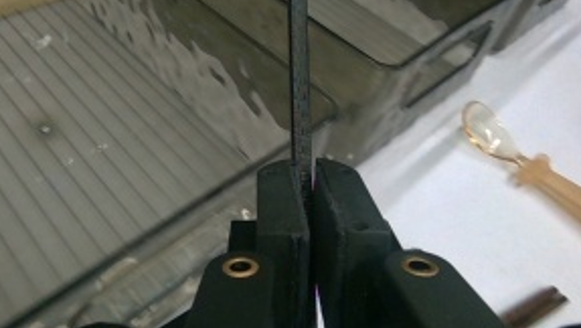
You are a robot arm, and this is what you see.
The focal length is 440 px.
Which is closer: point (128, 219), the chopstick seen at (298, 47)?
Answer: Between point (128, 219) and the chopstick seen at (298, 47), the lens is nearest to the chopstick seen at (298, 47).
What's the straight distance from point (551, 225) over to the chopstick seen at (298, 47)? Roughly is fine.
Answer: The straight-line distance between point (551, 225) and the chopstick seen at (298, 47) is 217 millimetres.
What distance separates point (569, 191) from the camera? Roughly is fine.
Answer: Point (569, 191) sits 262 millimetres from the camera.
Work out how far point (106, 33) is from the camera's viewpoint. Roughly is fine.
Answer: The camera's distance to point (106, 33) comes out to 292 millimetres.
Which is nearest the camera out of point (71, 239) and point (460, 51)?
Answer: In the comparison between point (71, 239) and point (460, 51), the closer to the camera is point (71, 239).
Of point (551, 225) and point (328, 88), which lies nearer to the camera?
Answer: Comparing how far point (551, 225) and point (328, 88) are from the camera, the nearer is point (328, 88).
